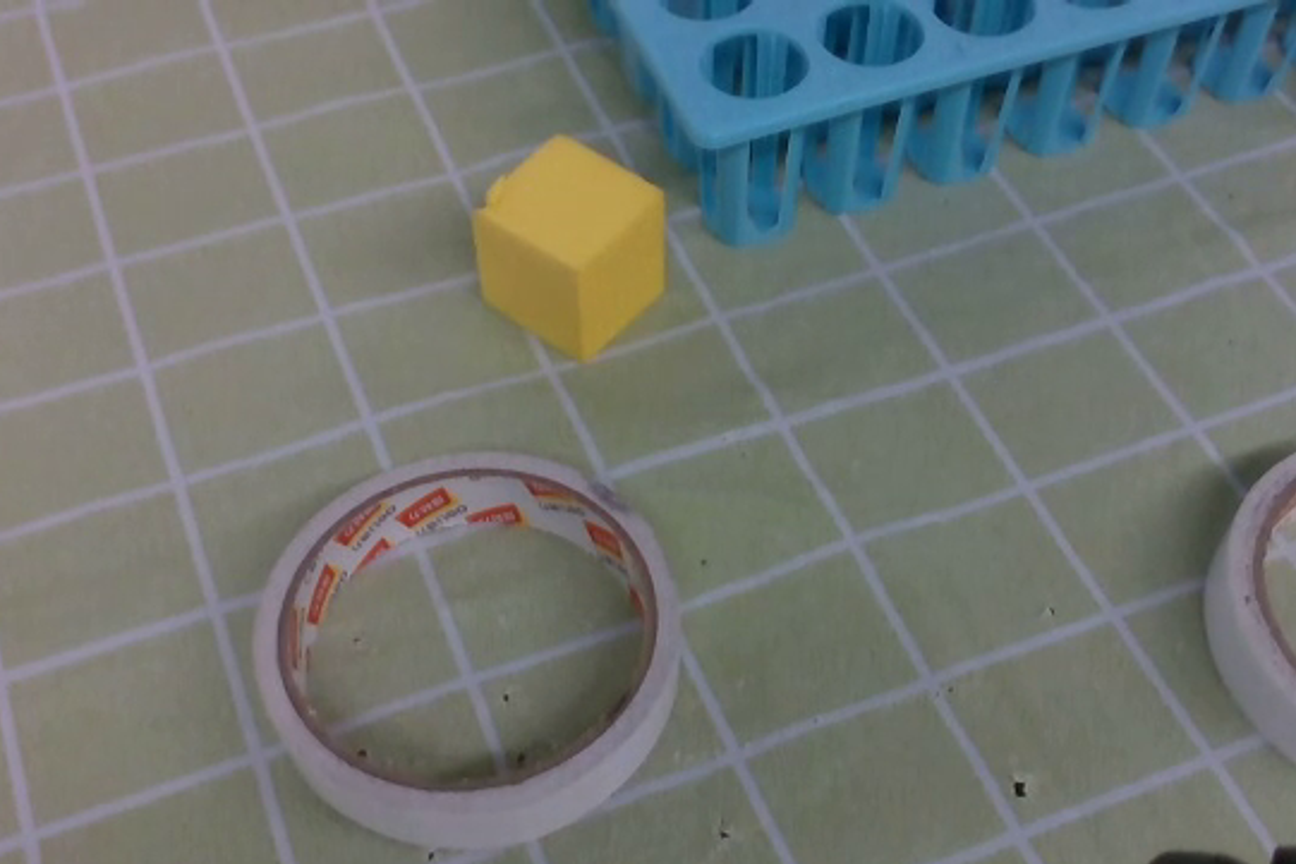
Were the cube at (573, 226) and the white tape roll at (456, 491) placed side by side, the wider one would be the white tape roll.
Vertical direction of the white tape roll at (456, 491) from the cube at (573, 226) in the frame: down
